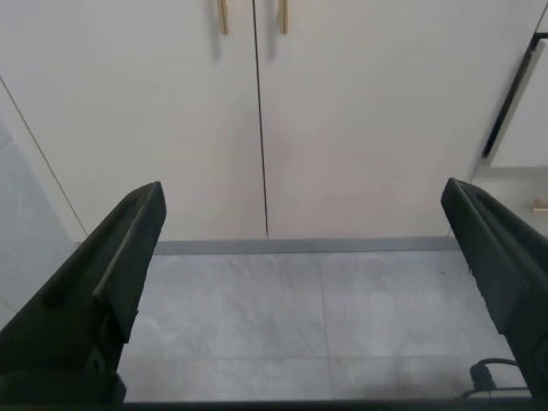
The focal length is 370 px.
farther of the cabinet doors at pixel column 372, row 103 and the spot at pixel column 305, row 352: the spot at pixel column 305, row 352
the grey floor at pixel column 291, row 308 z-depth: 89 cm
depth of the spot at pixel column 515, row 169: 75 cm
